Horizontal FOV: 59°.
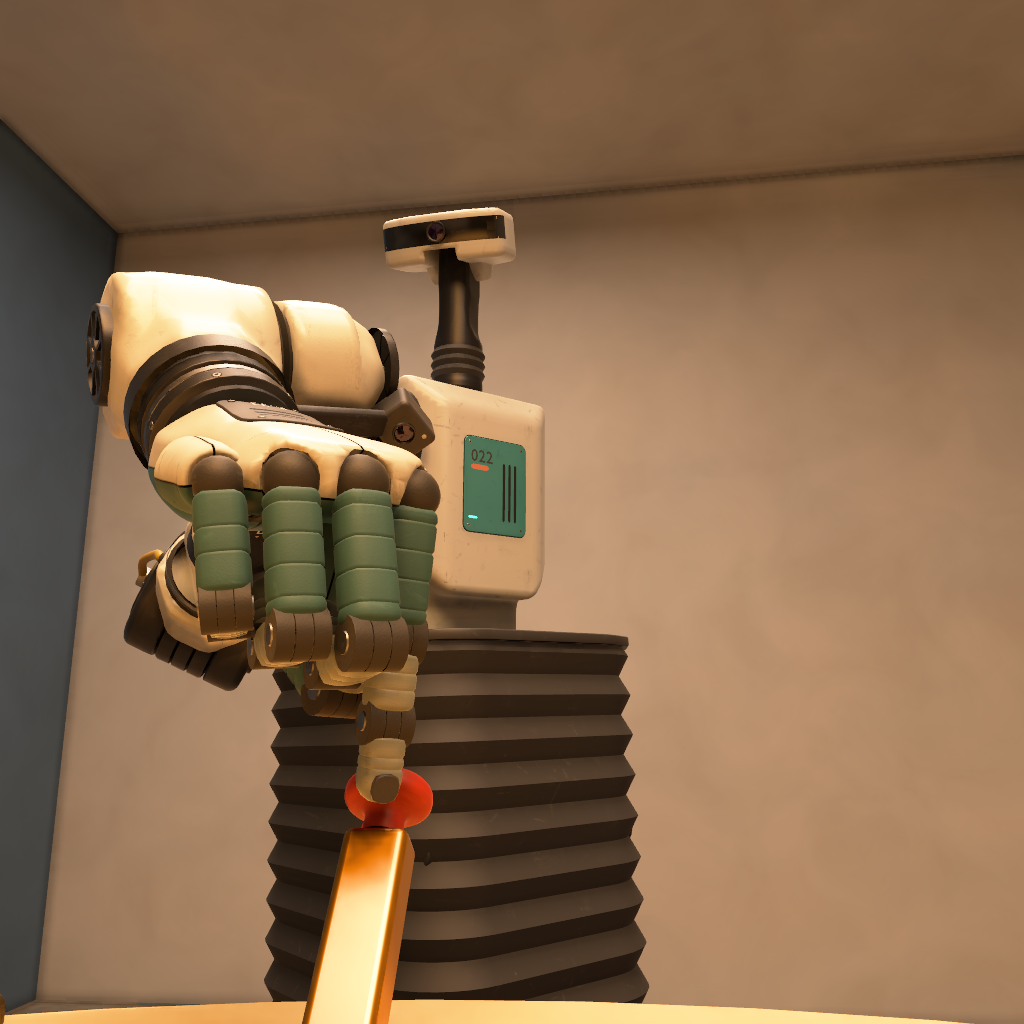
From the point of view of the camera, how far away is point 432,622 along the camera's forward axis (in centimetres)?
100.1

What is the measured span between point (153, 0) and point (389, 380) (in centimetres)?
285.1

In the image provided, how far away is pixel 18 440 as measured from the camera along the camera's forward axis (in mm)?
3216

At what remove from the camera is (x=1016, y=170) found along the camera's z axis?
135.29 inches

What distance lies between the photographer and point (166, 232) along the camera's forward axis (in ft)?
12.74

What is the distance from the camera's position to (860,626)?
10.214 ft

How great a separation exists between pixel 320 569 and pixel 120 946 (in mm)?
3553

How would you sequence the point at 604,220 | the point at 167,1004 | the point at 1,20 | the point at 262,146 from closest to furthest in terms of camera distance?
the point at 1,20, the point at 167,1004, the point at 262,146, the point at 604,220

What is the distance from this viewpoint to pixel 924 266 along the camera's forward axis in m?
3.39

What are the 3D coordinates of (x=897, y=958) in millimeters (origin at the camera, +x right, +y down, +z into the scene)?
(1212, 1404, 2857)

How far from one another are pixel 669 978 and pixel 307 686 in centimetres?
307.9

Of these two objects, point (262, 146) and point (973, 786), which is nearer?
point (973, 786)

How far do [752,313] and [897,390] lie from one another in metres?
0.60

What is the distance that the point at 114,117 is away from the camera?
319.2 cm

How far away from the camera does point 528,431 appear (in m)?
1.06

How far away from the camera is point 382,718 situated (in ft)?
0.88

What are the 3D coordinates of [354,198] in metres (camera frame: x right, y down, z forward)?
(-0.638, -1.271, 3.682)

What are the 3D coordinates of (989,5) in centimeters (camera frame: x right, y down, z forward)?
(144.2, -153.0, 274.3)

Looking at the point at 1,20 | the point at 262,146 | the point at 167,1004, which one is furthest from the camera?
the point at 262,146

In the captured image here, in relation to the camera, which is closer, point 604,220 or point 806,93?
point 806,93

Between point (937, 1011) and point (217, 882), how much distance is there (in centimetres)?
239.5

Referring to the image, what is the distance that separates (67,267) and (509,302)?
1.73m

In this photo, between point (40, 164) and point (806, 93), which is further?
point (40, 164)
